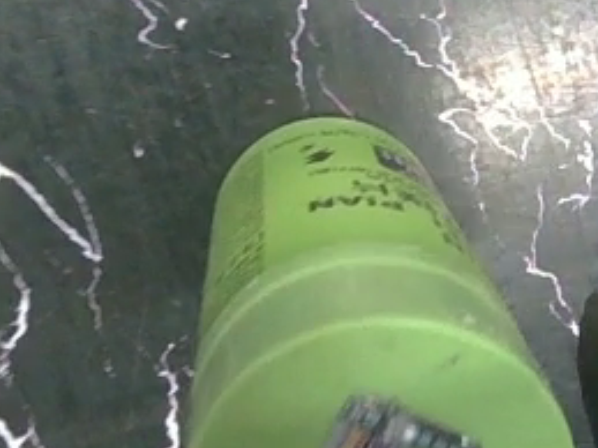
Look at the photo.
Estimate how far from the lens the green bottle at column 375, row 402 is. Reply in plain English.
=> Estimated at 11.9 cm.
What's the depth of the spot at column 98, row 384 in this frame? Reply in plain English.
=> About 23.5 cm from the camera.
Pick the farther one: the spot at column 347, row 107 or the spot at column 264, row 211. Reply in plain English.
=> I'd go with the spot at column 347, row 107.
Could you estimate how far the spot at column 326, row 12 is from the camera? Reply in plain English.
=> I'd estimate 21.0 cm.
camera to the spot at column 135, row 8 distance pls
Reply in plain English.
=> It's roughly 20.8 cm from the lens.
Check whether the distance from the camera to the spot at column 345, row 33 is below 40 cm. Reply YES or NO.
=> YES
dist the green bottle at column 375, row 402 to the spot at column 135, row 8? Reply in plain English.
=> About 11.9 cm.
